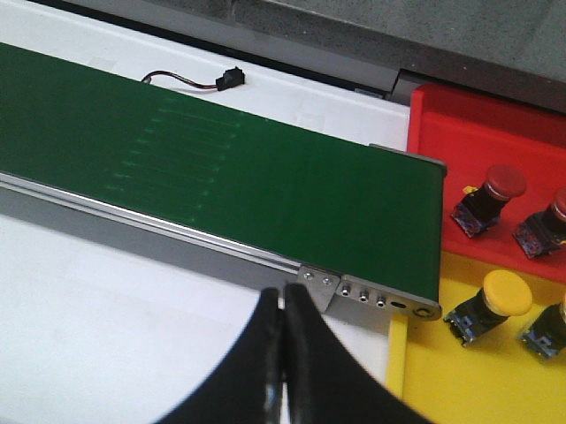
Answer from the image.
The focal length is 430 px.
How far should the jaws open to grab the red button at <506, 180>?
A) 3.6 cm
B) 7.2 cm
A) 3.6 cm
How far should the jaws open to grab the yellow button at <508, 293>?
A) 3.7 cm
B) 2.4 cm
A) 3.7 cm
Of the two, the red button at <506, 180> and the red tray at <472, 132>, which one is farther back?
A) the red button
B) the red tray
B) the red tray
